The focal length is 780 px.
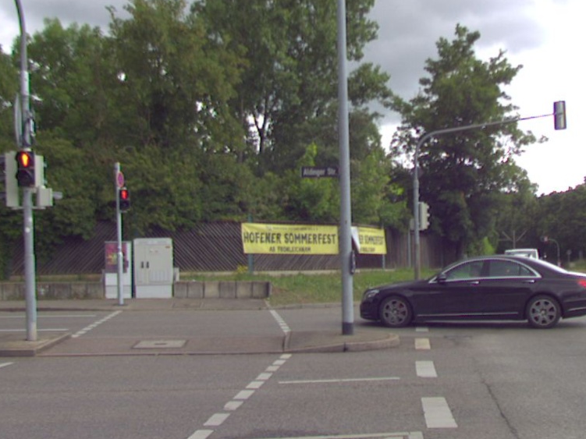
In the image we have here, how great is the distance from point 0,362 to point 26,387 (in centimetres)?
271

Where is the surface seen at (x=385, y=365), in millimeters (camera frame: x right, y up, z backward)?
(1353, -2055, -11126)

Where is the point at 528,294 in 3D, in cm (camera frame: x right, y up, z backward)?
(475, -146, -1549)

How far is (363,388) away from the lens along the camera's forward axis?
897 centimetres

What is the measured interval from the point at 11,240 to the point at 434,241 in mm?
24444

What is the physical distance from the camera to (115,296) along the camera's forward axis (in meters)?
22.2

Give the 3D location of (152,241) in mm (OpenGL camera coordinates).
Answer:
(-4319, -678, -24163)

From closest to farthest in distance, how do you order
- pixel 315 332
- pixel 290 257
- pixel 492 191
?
pixel 315 332 → pixel 290 257 → pixel 492 191

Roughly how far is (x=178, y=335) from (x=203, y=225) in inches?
443

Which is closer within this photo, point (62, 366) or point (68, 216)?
point (62, 366)

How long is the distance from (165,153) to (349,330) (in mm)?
12478

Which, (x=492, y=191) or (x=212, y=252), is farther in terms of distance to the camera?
(x=492, y=191)

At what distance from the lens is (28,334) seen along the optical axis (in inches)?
628

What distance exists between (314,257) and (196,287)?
5947 millimetres

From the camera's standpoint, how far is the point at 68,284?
23.9 m

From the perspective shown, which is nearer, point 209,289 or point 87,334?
point 87,334

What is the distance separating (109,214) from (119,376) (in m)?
15.1

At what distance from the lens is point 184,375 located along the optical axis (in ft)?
34.7

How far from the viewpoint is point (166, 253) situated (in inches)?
949

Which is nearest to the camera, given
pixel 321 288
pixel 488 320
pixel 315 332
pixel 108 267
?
pixel 315 332

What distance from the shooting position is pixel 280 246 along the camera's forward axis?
1097 inches

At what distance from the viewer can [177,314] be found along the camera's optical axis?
20983mm

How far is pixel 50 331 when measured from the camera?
16343 millimetres
